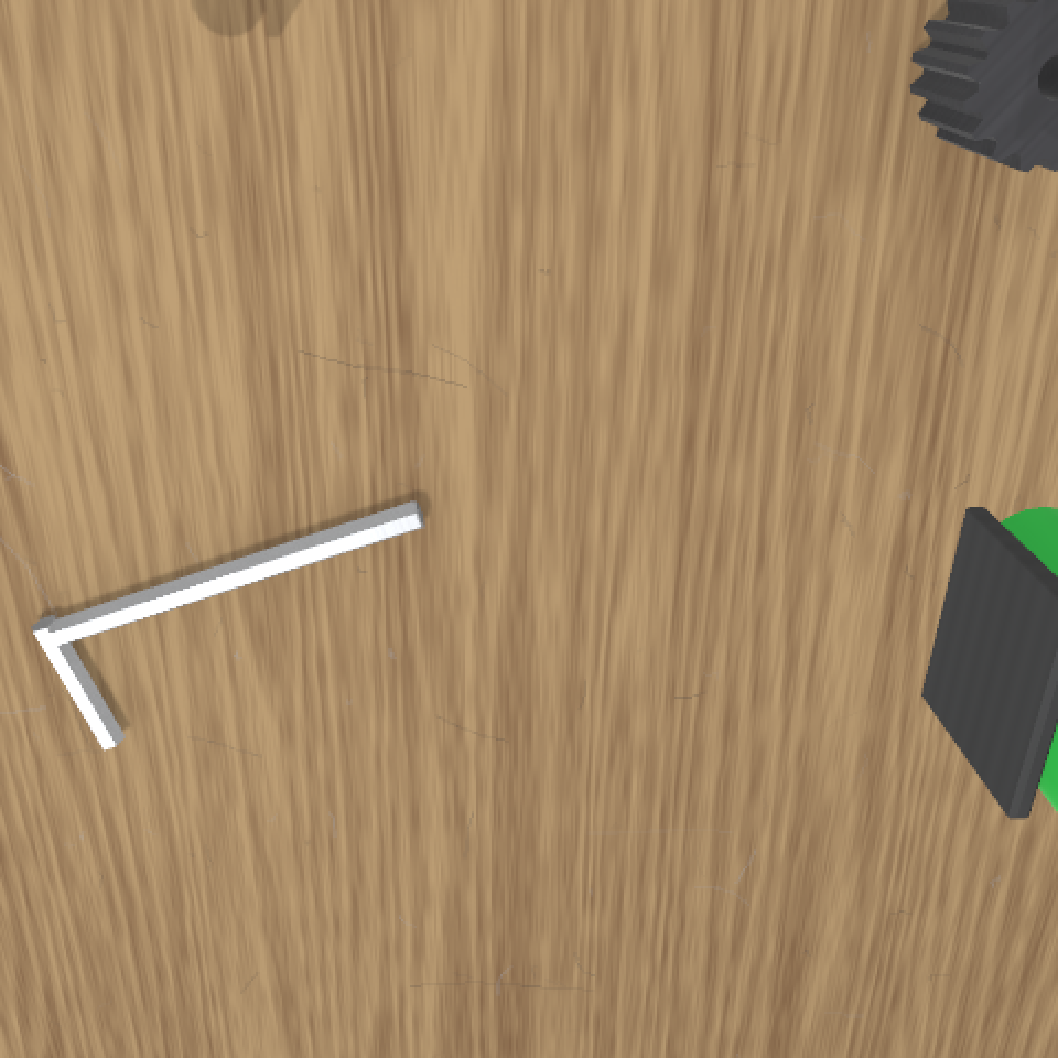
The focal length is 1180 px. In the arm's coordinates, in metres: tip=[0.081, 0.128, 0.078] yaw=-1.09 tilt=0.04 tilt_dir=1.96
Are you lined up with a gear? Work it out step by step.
Gear: pixel (999, 80)
Going straight down, the gripper lands at: (405, 304)
Error right in the picture: about 0.082 m
Error up in the picture: about 0.038 m
Picture right, in the arm's axes = (cos(yaw), sin(yaw)) = (cos(-1.09), sin(-1.09)) = (0.462, -0.887)
Picture up, in the arm's axes = (-sin(yaw), cos(yaw)) = (0.887, 0.462)
Move = error right * picture right + error up * picture up = 0.082 * (0.462, -0.887) + 0.038 * (0.887, 0.462) = (0.072, -0.055) m
New position = tip + move = (0.081, 0.128) + (0.072, -0.055) = (0.153, 0.073) m
Distance to move = sqrt(0.072^2 + (-0.055)^2) = 0.091 m
Lined up (within 0.02 m)? 0.091 >= 0.02, so no
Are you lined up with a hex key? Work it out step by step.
Hex key: pixel (195, 591)
Going straight down, the gripper lands at: (405, 304)
Error right in the picture: about -0.040 m
Error up in the picture: about -0.053 m
Picture right, in the arm's axes = (cos(yaw), sin(yaw)) = (cos(-1.09), sin(-1.09)) = (0.462, -0.887)
Picture up, in the arm's axes = (-sin(yaw), cos(yaw)) = (0.887, 0.462)
Move = error right * picture right + error up * picture up = -0.040 * (0.462, -0.887) + (-0.053) * (0.887, 0.462) = (-0.065, 0.011) m
New position = tip + move = (0.081, 0.128) + (-0.065, 0.011) = (0.016, 0.139) m
Distance to move = sqrt((-0.065)^2 + 0.011^2) = 0.066 m
Lined up (within 0.02 m)? 0.066 >= 0.02, so no
